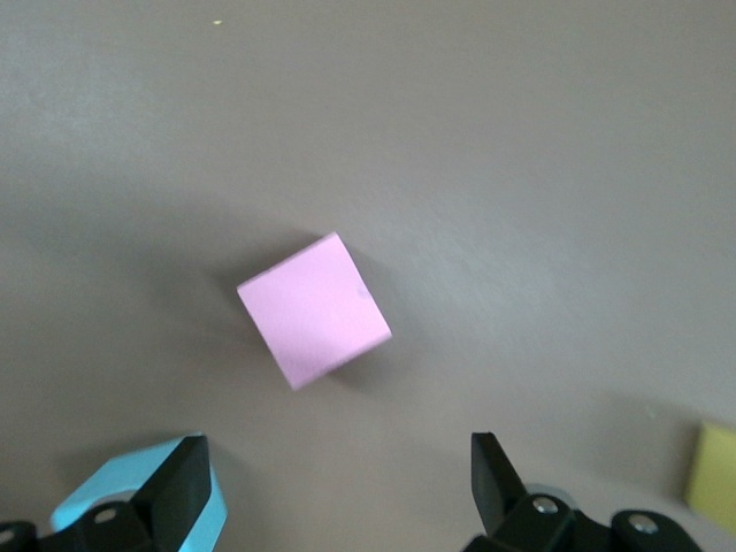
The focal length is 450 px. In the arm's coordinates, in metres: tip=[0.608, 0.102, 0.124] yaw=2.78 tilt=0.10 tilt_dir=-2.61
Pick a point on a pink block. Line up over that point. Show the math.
Pink block: pixel (313, 308)
Going straight down, the gripper lands at: (340, 360)
Error right in the picture ≈ -0.014 m
Error up in the picture ≈ 0.042 m
Picture right, in the arm's axes = (cos(yaw), sin(yaw)) = (cos(2.78), sin(2.78)) = (-0.935, 0.354)
Picture up, in the arm's axes = (-sin(yaw), cos(yaw)) = (-0.354, -0.935)
Move = error right × picture right + error up × picture up = -0.014 × (-0.935, 0.354) + 0.042 × (-0.354, -0.935) = (-0.002, -0.044) m
New position = tip + move = (0.608, 0.102) + (-0.002, -0.044) = (0.606, 0.058) m
Length of the move = √((-0.002)² + (-0.044)²) = 0.044 m
Lined up already (within 0.02 m)? 0.044 ≥ 0.02, so no
